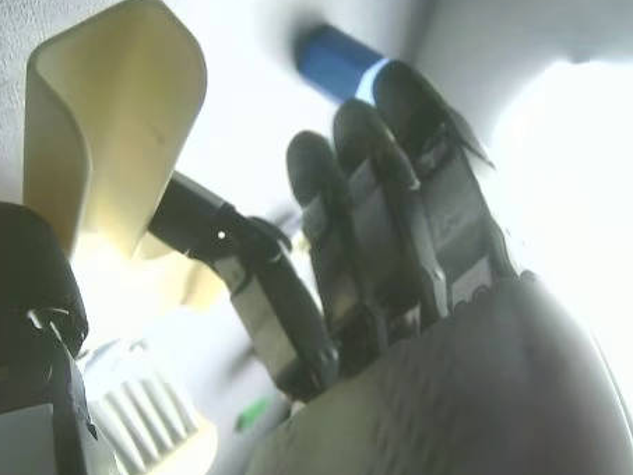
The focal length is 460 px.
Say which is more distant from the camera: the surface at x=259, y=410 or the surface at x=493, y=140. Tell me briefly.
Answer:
The surface at x=259, y=410 is farther.
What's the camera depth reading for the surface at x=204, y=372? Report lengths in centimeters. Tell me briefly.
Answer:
That's 37.6 centimetres.
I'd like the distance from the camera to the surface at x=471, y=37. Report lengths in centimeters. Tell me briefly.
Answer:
Its depth is about 30.7 centimetres.
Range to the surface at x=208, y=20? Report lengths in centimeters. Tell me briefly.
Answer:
Around 18.5 centimetres.
